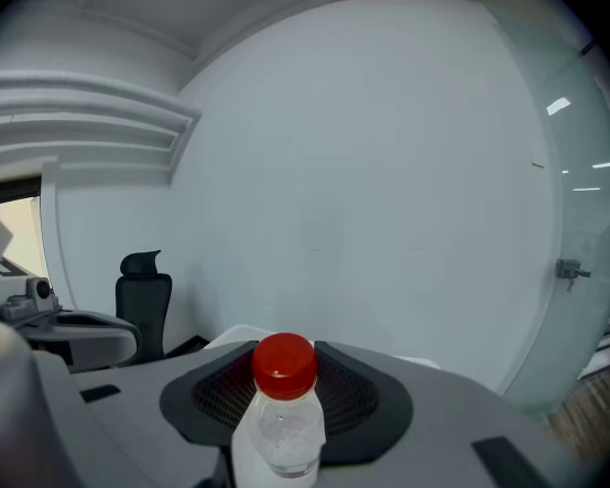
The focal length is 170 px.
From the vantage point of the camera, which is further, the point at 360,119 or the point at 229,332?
the point at 360,119

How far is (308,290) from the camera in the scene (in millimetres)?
795

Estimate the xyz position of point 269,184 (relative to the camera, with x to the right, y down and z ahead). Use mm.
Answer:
(-169, -290, 777)

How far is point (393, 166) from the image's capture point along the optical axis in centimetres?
58.1

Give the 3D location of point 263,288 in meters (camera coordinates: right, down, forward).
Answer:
(-0.231, 0.248, 0.895)

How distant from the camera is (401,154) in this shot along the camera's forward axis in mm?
562

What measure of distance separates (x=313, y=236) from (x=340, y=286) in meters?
0.26

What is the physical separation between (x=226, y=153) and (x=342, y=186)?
2.249 feet

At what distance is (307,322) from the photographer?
2.708ft

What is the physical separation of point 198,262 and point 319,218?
96.3 cm

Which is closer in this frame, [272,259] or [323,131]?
[323,131]

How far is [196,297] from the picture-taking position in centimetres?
119.3

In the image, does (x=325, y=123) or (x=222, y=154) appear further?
(x=222, y=154)

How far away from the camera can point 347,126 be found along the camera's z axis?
0.61 m

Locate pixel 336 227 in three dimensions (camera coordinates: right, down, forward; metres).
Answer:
(0.132, -0.070, 0.701)

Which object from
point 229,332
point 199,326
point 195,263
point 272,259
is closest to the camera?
point 229,332

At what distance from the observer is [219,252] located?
0.98 m

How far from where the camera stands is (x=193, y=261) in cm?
111.6

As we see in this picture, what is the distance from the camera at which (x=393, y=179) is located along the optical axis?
58.9 cm

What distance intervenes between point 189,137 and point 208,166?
1.182ft

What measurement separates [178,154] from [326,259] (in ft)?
4.36

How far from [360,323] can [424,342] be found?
0.32 meters

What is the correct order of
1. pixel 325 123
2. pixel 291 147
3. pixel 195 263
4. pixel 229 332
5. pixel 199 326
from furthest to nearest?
1. pixel 199 326
2. pixel 195 263
3. pixel 291 147
4. pixel 325 123
5. pixel 229 332
